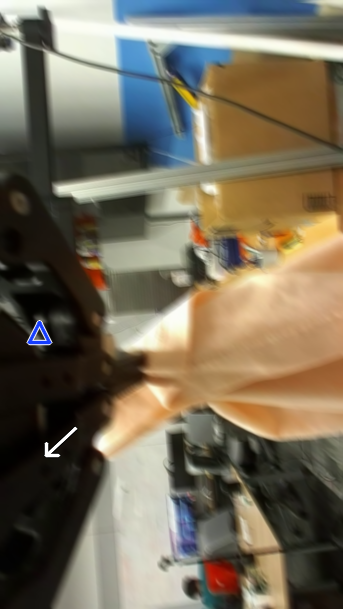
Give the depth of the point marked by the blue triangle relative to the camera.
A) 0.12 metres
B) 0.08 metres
A
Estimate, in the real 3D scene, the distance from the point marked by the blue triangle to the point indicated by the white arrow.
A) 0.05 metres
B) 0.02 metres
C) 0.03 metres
A
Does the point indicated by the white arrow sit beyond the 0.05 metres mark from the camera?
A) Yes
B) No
A
